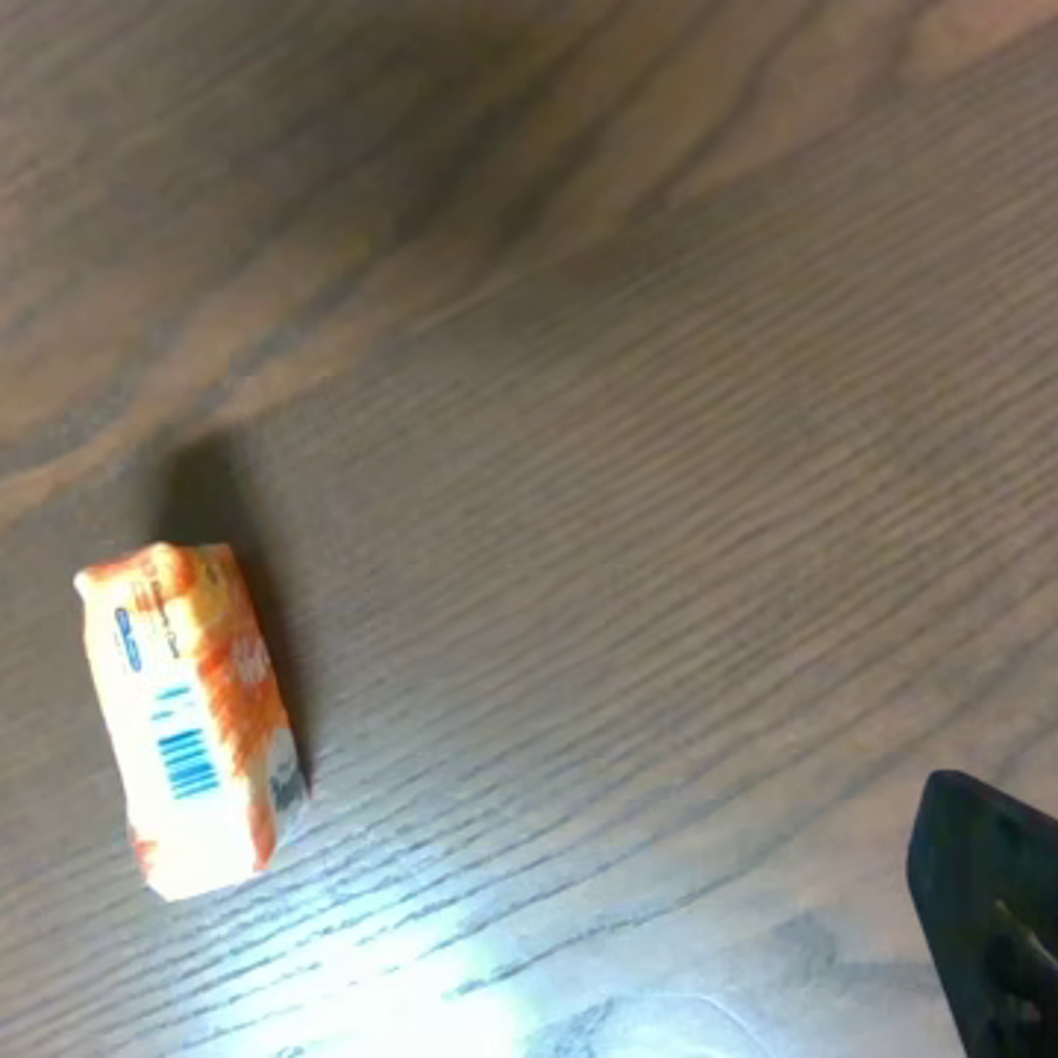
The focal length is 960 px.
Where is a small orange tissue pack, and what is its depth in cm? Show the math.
Pixel: (171, 630)
Edge pixels: (152, 548), (235, 882)
Span in pixels = sqrt((235 - 152)^2 + (882 - 548)^2) = 344 px
Real span ≈ 7.4 cm
Distance = focal length * real span / span in pixels = 960 * 7.4 / 344 = 20.7 cm
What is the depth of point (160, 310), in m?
0.262
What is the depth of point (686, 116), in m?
0.253
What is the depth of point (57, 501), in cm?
26.3
